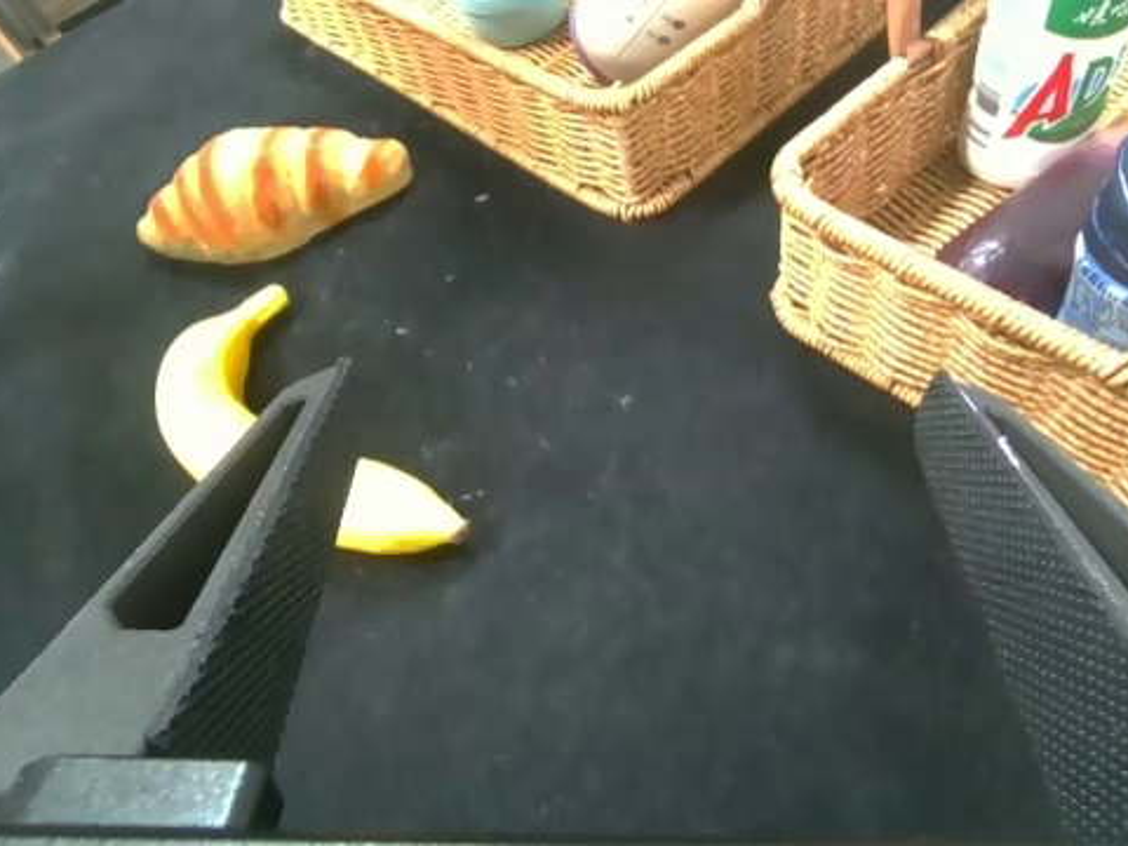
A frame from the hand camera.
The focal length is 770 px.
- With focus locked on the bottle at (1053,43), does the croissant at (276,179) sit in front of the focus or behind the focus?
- behind the focus
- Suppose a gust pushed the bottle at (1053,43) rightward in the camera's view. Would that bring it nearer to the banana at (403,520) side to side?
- no
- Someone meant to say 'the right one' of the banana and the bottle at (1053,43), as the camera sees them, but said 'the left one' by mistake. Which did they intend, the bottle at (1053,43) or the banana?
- the bottle
